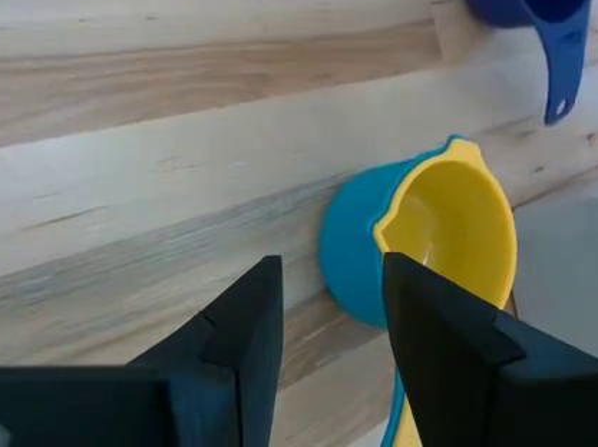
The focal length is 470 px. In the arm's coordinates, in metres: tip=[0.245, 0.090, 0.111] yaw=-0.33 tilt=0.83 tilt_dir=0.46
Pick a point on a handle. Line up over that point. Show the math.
Handle: at (559, 75)
Going straight down, the gripper lands at: (165, 281)
Gap right in the image ≈ 0.217 m
Gap up in the image ≈ 0.124 m
Image right, in the arm's axes = (cos(yaw), sin(yaw)) = (cos(-0.33), sin(-0.33)) = (0.946, -0.324)
Image up, in the arm's axes = (-sin(yaw), cos(yaw)) = (0.324, 0.946)
Move = gap right * image right + gap up * image up = 0.217 * (0.946, -0.324) + 0.124 * (0.324, 0.946) = (0.245, 0.047) m
New position = tip + move = (0.245, 0.090) + (0.245, 0.047) = (0.490, 0.137) m
Length of the move = sqrt(0.245^2 + 0.047^2) = 0.249 m
Lined up before the move (within 0.02 m)? 0.249 >= 0.02, so no
